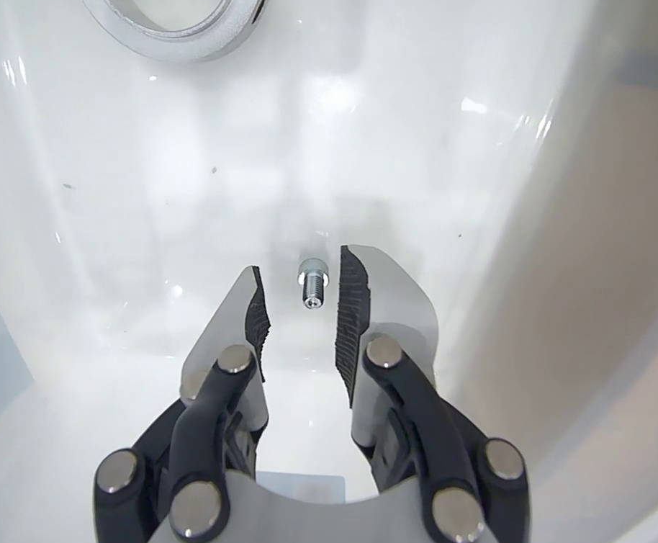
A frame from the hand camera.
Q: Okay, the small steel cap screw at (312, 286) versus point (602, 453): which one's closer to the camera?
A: point (602, 453)
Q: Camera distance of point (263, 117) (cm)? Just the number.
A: 11.2
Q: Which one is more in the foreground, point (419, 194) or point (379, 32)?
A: point (379, 32)
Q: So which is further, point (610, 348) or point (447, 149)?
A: point (447, 149)
